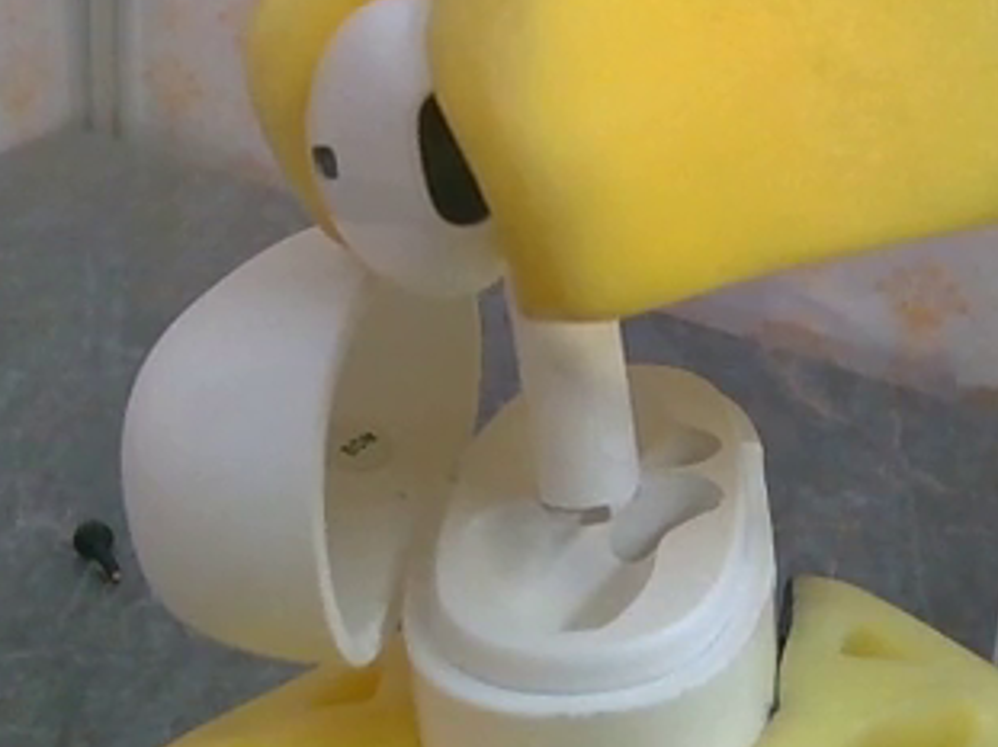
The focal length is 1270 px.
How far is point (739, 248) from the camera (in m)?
0.062
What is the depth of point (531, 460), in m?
0.077
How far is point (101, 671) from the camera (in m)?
0.479
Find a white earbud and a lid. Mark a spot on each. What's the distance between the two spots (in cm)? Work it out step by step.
White earbud: at (396, 187), depth ≈ 6.2 cm
Lid: at (296, 428), depth ≈ 6.4 cm
Difference in the image plane ≈ 1.3 cm
Depth difference = 6.4 − 6.2 = 0.2 cm
Distance = √(difference in the image plane² + depth difference²) = √(1.3² + 0.2²) = 1.3 cm
